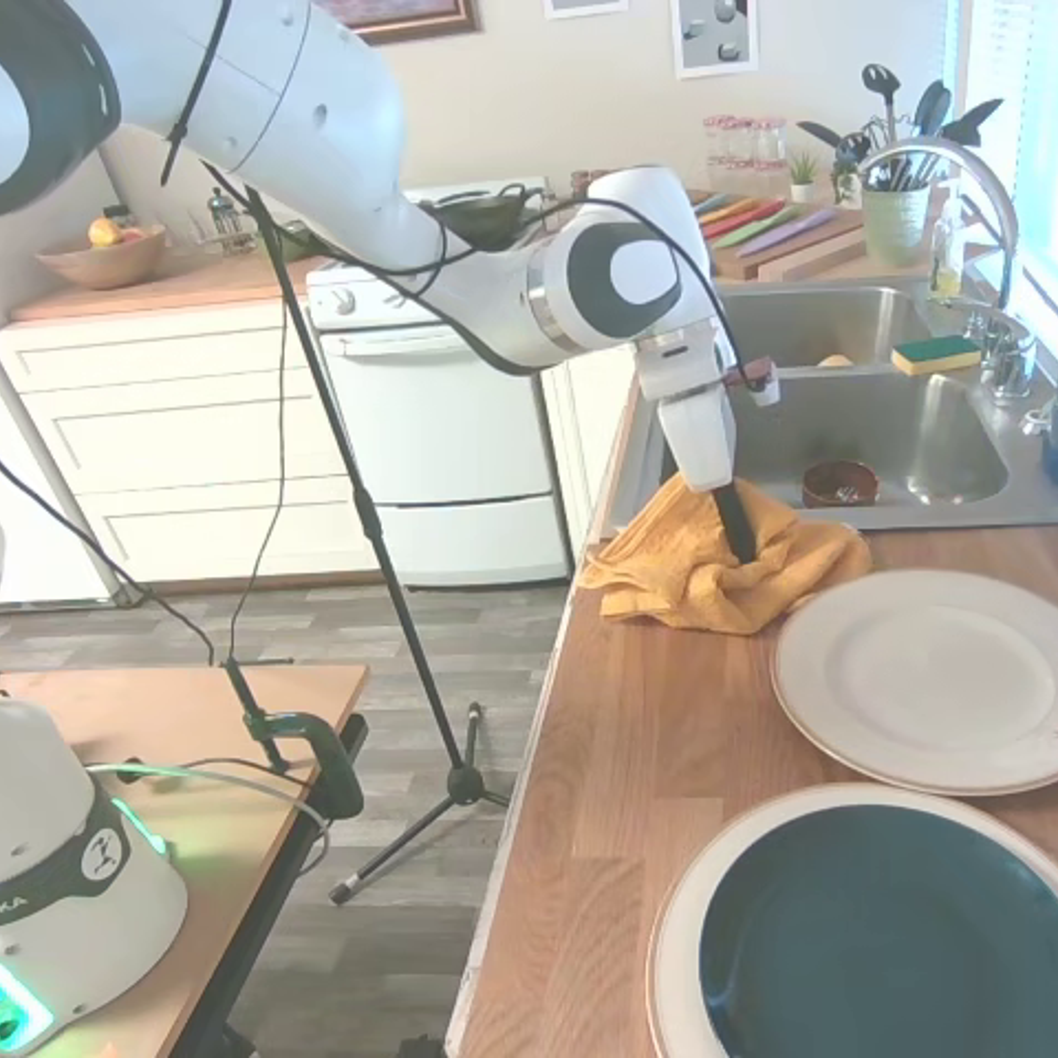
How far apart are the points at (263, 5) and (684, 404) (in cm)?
37.0
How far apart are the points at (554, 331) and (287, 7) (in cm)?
26.4
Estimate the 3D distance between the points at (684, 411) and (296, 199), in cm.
30.8
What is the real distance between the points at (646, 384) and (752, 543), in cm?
19.5
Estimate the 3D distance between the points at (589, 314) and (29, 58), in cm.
34.4
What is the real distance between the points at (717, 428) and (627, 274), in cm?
13.5
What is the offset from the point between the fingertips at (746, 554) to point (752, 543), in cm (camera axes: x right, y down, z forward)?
0.4, -1.1, -1.5
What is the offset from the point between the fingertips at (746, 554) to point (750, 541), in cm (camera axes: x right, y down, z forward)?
0.2, -1.3, -1.6
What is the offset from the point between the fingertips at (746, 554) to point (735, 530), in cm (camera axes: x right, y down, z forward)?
-1.2, -2.3, -2.0
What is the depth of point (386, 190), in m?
0.543
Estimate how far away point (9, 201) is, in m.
0.399
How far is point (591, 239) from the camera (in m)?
0.625
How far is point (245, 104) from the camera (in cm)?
46.1
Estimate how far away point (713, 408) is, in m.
0.673
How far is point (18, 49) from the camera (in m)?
0.373
